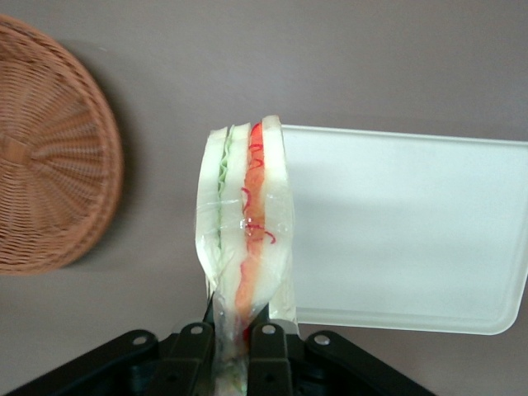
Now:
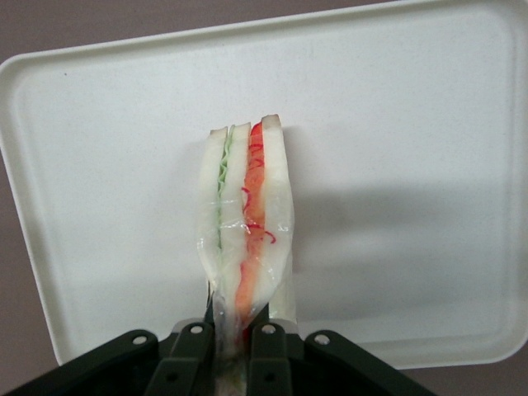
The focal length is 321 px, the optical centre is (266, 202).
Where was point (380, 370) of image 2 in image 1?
on the gripper
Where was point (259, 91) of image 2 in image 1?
[401, 166]
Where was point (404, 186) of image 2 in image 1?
[465, 231]
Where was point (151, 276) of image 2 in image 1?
[311, 258]
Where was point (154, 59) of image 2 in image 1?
[348, 138]
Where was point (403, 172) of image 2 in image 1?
[466, 223]
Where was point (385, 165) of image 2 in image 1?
[458, 218]
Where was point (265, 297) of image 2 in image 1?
moved
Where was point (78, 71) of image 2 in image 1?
[303, 135]
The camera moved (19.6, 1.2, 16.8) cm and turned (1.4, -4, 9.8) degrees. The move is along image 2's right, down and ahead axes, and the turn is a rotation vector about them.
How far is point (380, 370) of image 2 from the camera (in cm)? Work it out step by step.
In image 1: it moves with the camera, so can't triangulate
Estimated depth ≈ 9.5 cm
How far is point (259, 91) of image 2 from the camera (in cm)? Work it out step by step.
In image 1: (401, 166)
Lens distortion: small
With the camera's turn undone = (401, 166) rotated by (-1.4, 4, -9.8) degrees = (420, 148)
Shift in x = 420 − 259 = 161 px
Pixels from centre = 420 − 266 = 154 px
Depth = (focal length × move right − pixels from centre × move ahead) / shift = (321 × 19.6 − 154 × 16.8) / 161 = (6291.6 − 2587.2) / 161 = 3704.4 / 161 = 23.0 cm
